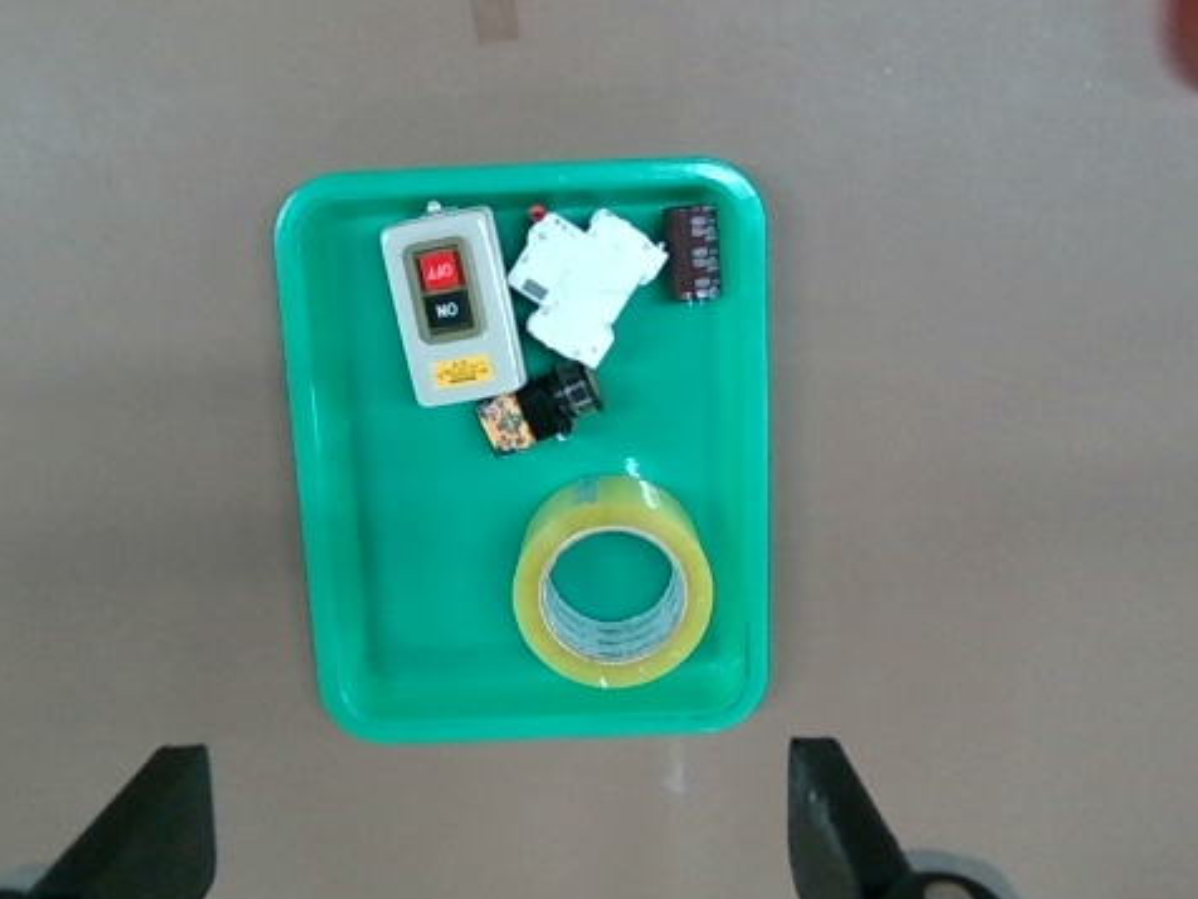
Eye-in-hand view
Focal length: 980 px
Which item needs only a narrow doorway for the arm to carry it through, the tape or the green tray @ (416, 517)?
[a] the tape
[b] the green tray
Answer:
[a]
Which of the tape or the green tray @ (416, 517) would be the wrong answer to 'which is bigger in real life?'
[a] the green tray
[b] the tape
Answer:
[b]
